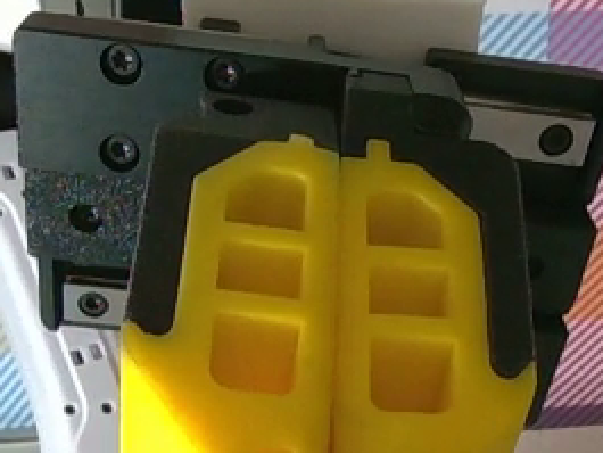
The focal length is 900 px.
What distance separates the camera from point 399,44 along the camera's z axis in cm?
16.1

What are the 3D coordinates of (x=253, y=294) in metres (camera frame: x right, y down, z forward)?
(-0.006, 0.009, 0.113)

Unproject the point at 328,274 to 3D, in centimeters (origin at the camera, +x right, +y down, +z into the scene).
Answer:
(0.3, 0.6, 11.1)

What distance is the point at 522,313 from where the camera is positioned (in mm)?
112

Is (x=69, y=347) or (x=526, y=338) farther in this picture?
(x=69, y=347)

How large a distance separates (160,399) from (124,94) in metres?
0.062

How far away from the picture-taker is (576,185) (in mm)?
163

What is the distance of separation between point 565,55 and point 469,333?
652 millimetres

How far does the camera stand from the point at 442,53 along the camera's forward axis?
0.159m

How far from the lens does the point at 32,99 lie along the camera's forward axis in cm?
14.5

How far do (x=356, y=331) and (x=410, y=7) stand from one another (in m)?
0.072

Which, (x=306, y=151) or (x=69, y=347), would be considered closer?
(x=306, y=151)

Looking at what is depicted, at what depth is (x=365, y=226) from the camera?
0.387 ft

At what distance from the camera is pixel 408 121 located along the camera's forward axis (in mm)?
133

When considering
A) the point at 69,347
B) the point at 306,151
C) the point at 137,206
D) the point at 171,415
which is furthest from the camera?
the point at 69,347

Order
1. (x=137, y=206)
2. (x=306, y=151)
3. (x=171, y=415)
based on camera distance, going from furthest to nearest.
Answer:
(x=137, y=206)
(x=306, y=151)
(x=171, y=415)

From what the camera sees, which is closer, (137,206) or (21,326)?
(137,206)

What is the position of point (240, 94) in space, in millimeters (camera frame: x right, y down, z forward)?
(-10, -20, 144)

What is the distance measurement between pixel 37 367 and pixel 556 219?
344mm

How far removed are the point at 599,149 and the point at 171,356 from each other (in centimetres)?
9.5

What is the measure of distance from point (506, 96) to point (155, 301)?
82 mm

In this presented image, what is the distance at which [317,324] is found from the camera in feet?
0.345

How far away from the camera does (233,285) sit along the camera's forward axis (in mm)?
113
